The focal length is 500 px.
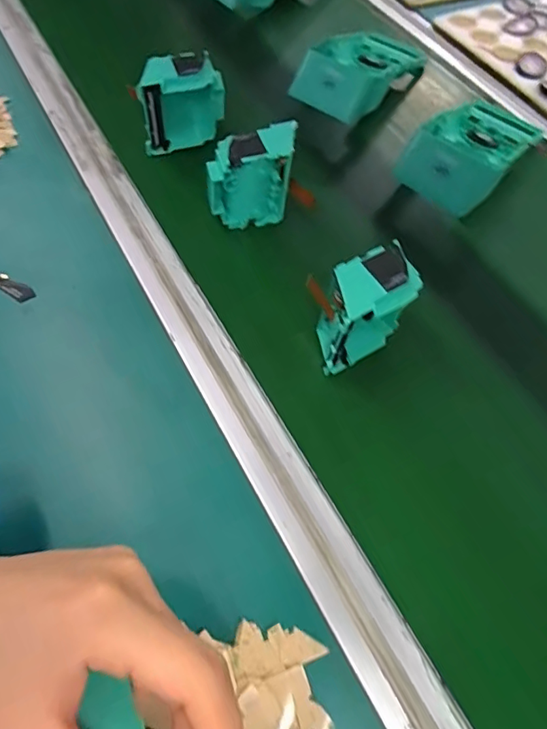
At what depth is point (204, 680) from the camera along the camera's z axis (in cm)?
16.2

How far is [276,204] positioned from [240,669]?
0.335 metres

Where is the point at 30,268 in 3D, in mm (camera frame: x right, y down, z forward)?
(-197, -78, 393)

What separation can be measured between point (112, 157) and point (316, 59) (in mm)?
222

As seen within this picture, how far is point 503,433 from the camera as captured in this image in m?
0.442

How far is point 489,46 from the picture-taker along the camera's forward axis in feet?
1.916

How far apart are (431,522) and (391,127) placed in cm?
41.3

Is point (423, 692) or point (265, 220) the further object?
point (265, 220)

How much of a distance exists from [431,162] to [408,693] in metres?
0.387

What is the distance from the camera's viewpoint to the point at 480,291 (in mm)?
416

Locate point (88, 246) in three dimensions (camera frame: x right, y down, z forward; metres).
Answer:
(-0.156, -0.099, 0.410)

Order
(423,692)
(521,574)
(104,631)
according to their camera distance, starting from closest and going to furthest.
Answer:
(104,631), (423,692), (521,574)

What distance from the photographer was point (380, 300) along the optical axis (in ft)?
1.056

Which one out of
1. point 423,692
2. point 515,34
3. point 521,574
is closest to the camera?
point 423,692

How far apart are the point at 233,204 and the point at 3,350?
0.215 metres

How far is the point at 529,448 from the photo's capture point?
0.439 metres

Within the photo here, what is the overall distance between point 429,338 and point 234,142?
225mm

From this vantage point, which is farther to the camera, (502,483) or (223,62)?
(223,62)

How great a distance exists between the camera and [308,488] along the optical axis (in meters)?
0.332

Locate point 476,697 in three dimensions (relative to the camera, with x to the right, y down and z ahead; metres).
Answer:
(0.159, 0.260, 0.422)

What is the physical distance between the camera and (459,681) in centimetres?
43.1

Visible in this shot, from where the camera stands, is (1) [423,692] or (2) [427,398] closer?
(1) [423,692]

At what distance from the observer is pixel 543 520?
0.434 meters
